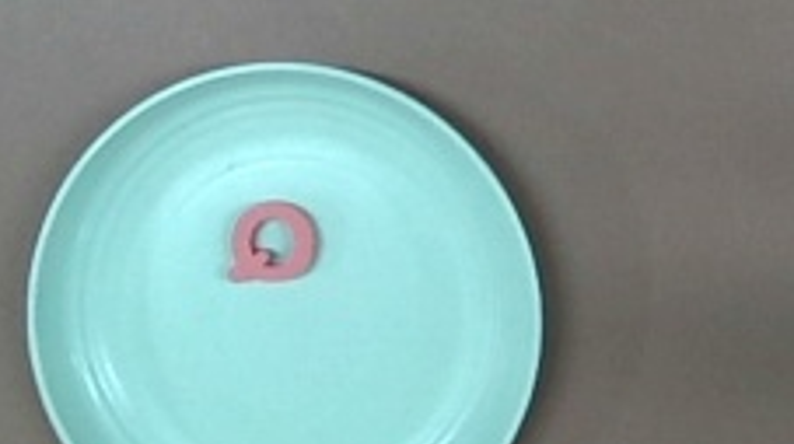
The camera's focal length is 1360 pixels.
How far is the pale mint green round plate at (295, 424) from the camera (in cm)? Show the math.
Actual size ≈ 19.9 cm
Edges: (29, 318), (540, 318)
Apparent size = 540 - 29 = 511 px
Depth = focal length × actual size / apparent size = 1360 × 19.9 / 511 = 53.0 cm
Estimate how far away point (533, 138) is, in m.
0.540
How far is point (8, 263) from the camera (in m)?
0.550
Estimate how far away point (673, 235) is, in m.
0.539
